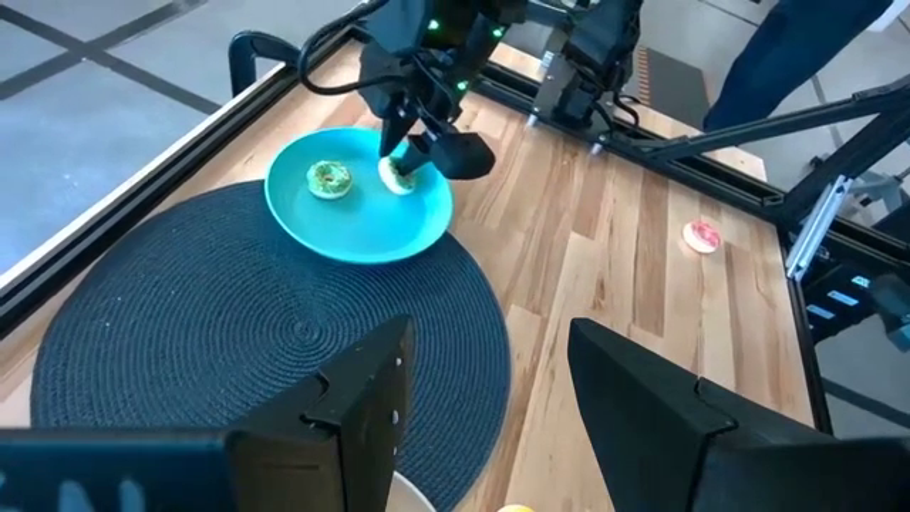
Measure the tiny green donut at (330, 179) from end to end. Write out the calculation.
Real size: about 4.8 cm
Edges: (307, 179), (351, 179)
Size in pixels = 351 - 307 = 44 px
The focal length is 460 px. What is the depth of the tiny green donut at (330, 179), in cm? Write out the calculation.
Depth = focal length * real size / size in pixels = 460 * 4.8 / 44 = 50.2 cm
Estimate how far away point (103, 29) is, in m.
1.94
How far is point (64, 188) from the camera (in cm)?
141.9
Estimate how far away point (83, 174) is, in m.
1.47
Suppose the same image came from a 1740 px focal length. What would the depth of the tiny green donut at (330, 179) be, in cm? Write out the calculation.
Depth = focal length * real size / size in pixels = 1740 * 4.8 / 44 = 189.8 cm
